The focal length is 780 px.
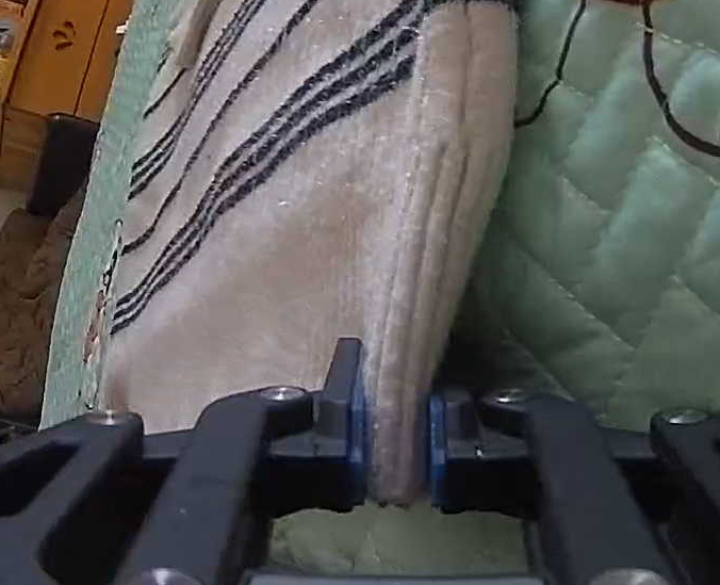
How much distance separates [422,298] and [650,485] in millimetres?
45

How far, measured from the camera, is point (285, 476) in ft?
0.309

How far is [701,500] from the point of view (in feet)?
0.236

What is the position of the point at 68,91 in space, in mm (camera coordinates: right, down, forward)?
(-676, -444, 1708)

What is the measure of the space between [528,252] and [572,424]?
4.9 centimetres

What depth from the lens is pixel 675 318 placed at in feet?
0.342

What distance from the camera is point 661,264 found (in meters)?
0.106

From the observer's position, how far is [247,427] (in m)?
0.091

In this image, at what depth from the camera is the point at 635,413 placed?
110 millimetres

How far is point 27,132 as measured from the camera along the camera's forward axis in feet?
5.771

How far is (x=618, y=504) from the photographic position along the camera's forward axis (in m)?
0.071

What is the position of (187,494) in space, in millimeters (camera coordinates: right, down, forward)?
(-17, 20, 75)

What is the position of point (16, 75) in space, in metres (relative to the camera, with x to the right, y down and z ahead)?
(-0.796, -0.473, 1.663)

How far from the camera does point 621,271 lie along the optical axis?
0.372 ft
